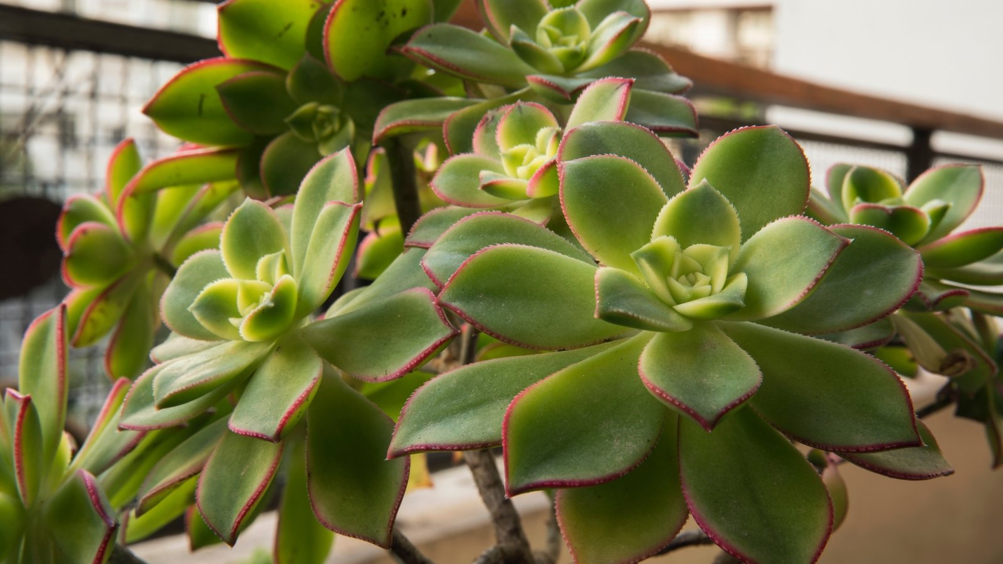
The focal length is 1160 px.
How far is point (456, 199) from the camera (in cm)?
38.6
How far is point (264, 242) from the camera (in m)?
0.398
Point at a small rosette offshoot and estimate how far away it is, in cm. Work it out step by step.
Location: (285, 370)
Edge pixels: (234, 541), (324, 158)
Span in pixels = √((324 - 234)² + (541 - 158)²) = 393 px
Actual span ≈ 12.6 cm
Distance from the camera = focal length · actual span / span in pixels = 1160 · 12.6 / 393 = 37.2 cm
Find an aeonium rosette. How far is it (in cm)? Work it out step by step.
Location: (671, 347)
Edge pixels: (439, 299), (908, 400)
Span in pixels = √((908 - 439)² + (400 - 299)²) = 480 px
Actual span ≈ 14.0 cm
Distance from the camera = focal length · actual span / span in pixels = 1160 · 14.0 / 480 = 33.8 cm
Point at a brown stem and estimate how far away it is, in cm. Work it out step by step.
Location: (494, 485)
Edge pixels: (464, 327), (511, 560)
Span in pixels = √((511 - 464)² + (560 - 327)²) = 238 px
Actual span ≈ 9.7 cm
Distance from the camera = focal length · actual span / span in pixels = 1160 · 9.7 / 238 = 47.3 cm
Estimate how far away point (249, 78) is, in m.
0.453
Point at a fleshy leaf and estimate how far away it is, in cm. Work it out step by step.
Location: (474, 400)
Edge pixels: (391, 445), (610, 344)
Span in pixels = √((610 - 391)² + (445 - 344)²) = 241 px
Actual span ≈ 6.9 cm
Distance from the camera = focal length · actual span / span in pixels = 1160 · 6.9 / 241 = 33.2 cm
